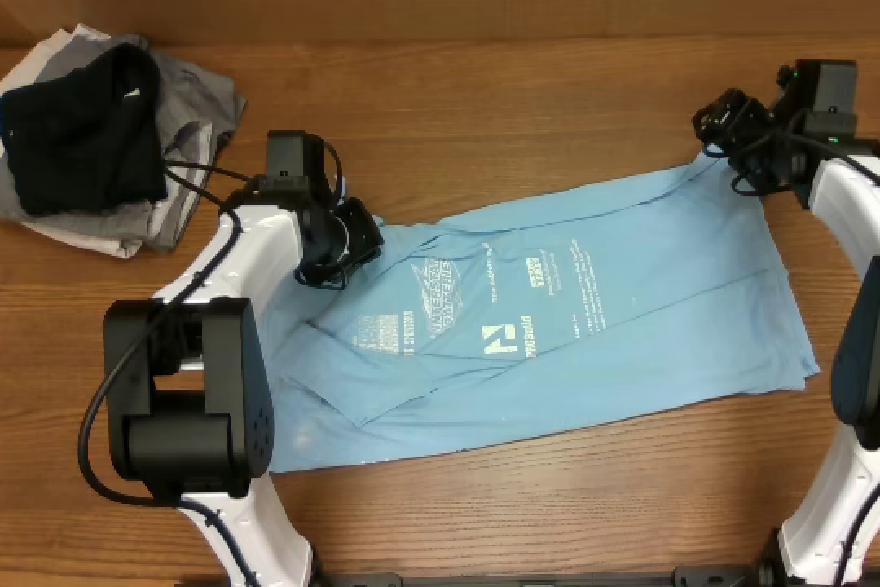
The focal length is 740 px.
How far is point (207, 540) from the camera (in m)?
0.576
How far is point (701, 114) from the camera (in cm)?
91.0
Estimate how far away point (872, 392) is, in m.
0.515
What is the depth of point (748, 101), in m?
0.831
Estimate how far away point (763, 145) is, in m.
0.810
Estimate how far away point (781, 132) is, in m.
0.804
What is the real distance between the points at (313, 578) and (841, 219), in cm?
57.3
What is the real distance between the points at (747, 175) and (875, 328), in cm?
39.8
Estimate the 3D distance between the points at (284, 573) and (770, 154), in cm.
63.7
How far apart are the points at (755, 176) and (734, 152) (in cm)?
4.3
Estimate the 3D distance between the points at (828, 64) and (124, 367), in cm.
66.1
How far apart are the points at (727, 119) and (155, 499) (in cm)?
69.3
